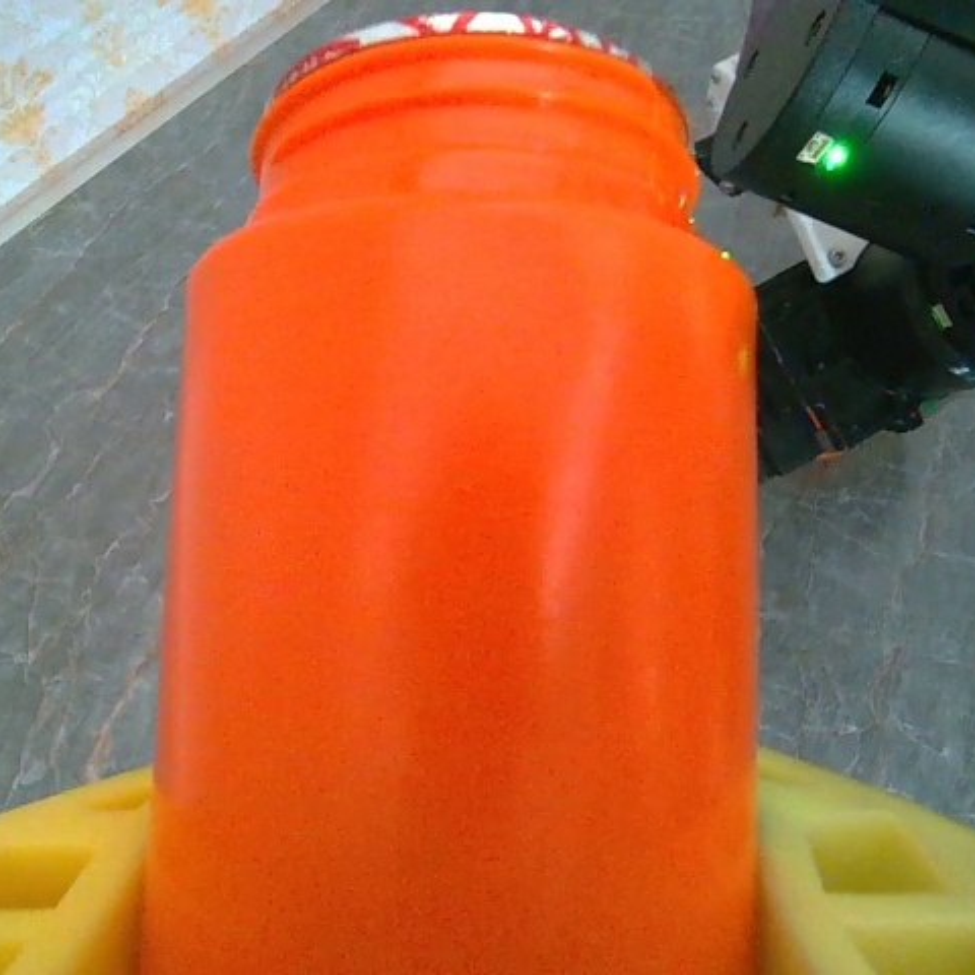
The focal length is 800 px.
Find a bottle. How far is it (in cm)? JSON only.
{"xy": [451, 529], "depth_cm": 5.4}
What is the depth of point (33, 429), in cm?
38.2
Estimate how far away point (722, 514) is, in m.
0.062
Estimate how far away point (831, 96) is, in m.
0.156
